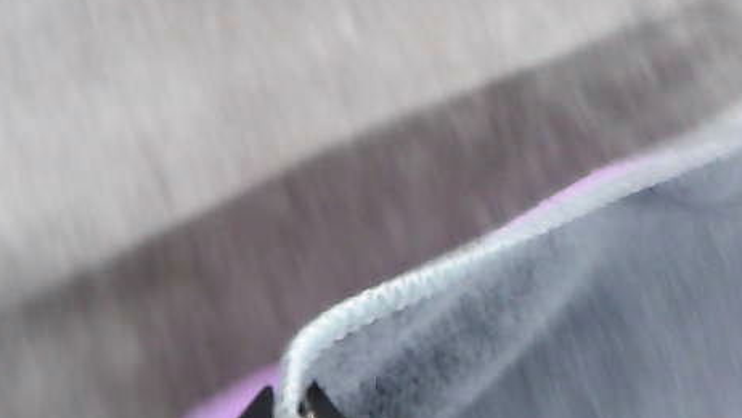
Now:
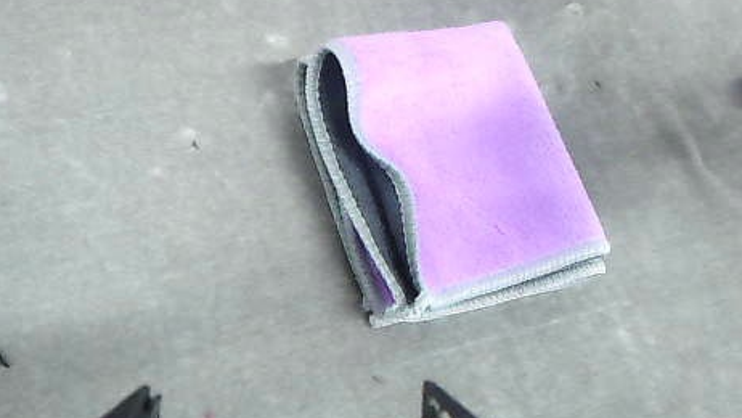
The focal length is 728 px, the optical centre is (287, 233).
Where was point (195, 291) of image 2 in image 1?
out of view
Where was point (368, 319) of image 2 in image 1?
out of view
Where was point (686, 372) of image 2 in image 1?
out of view
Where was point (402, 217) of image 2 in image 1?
out of view
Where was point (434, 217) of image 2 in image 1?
out of view
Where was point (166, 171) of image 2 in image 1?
out of view
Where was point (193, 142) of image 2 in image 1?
out of view
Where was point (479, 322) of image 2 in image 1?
out of view
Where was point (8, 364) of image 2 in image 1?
out of view
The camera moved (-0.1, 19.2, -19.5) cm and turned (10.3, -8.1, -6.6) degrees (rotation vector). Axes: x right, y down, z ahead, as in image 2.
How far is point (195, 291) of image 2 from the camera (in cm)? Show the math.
In image 1: out of view, so can't triangulate
Estimated depth ≈ 28.4 cm
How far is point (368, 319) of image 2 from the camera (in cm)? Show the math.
In image 1: out of view, so can't triangulate
Estimated depth ≈ 30.0 cm
